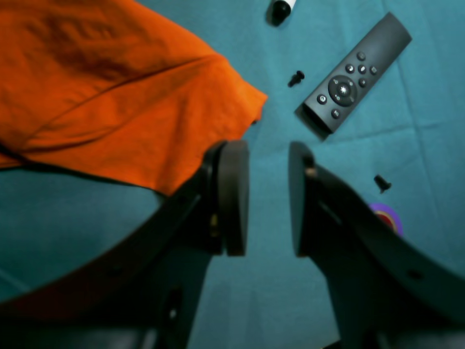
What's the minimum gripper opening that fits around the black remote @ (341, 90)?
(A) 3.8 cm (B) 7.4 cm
(A) 3.8 cm
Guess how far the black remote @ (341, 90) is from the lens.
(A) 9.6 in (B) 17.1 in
(A) 9.6 in
